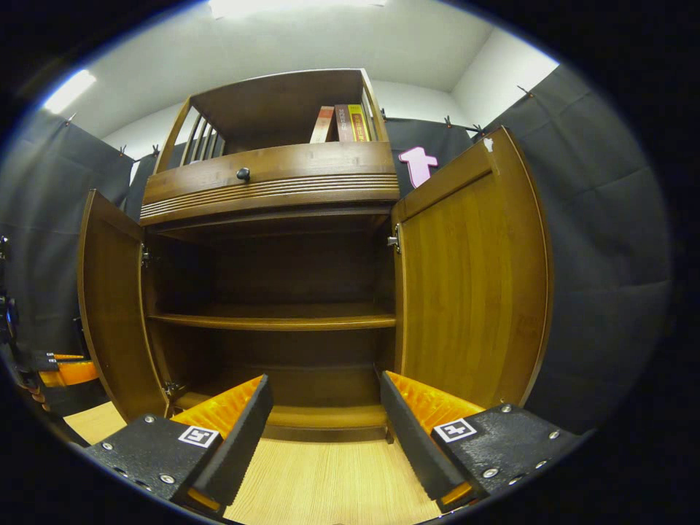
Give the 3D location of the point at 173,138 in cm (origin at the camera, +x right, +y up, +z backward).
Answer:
(-46.9, 40.2, -41.6)

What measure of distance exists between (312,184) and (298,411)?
592mm

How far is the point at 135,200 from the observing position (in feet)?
2.447

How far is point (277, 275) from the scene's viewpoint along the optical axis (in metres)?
0.759

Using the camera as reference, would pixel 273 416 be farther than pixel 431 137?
No

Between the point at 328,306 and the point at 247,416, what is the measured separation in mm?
509

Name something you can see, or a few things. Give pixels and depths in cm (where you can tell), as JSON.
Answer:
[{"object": "bare inner shelf", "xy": [278, 319]}, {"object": "wooden bench", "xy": [329, 481]}, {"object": "shoe cabinet", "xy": [278, 189], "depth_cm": 37.7}]

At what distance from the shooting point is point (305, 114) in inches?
28.15

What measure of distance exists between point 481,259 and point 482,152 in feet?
0.356

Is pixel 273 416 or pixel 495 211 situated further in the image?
pixel 273 416

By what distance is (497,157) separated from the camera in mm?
141

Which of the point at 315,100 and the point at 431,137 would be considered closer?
the point at 315,100

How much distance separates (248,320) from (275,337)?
1.328 ft

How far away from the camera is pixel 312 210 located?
38.9 cm

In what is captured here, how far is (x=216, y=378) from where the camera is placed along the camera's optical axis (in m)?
0.558

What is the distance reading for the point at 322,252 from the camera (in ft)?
2.525

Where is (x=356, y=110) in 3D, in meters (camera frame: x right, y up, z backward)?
(0.040, 0.539, -0.586)

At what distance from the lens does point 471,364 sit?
18.8 centimetres
